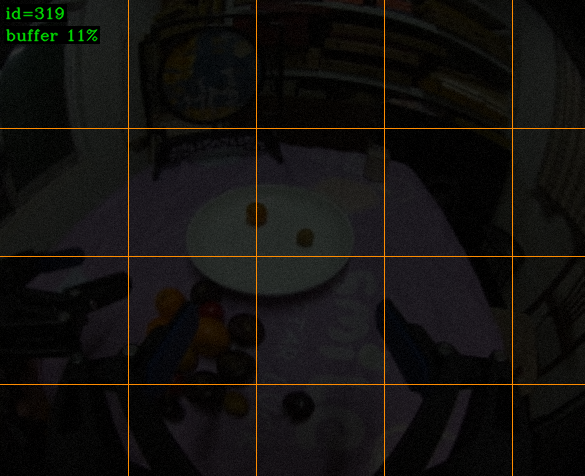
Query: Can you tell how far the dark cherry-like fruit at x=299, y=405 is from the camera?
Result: approximately 162 mm
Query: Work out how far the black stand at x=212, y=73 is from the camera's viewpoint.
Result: approximately 462 mm
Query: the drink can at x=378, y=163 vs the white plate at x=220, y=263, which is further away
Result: the drink can
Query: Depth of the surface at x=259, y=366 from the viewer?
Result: approximately 210 mm
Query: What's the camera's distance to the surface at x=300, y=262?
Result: approximately 324 mm
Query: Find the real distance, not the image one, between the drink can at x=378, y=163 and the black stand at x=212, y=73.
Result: approximately 510 mm
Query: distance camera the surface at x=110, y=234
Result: approximately 350 mm
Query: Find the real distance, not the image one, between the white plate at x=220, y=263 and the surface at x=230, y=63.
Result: approximately 533 mm
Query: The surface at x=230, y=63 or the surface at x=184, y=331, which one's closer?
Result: the surface at x=184, y=331
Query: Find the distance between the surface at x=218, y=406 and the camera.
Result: approximately 169 mm
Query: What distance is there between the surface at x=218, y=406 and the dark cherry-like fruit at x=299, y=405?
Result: approximately 81 mm
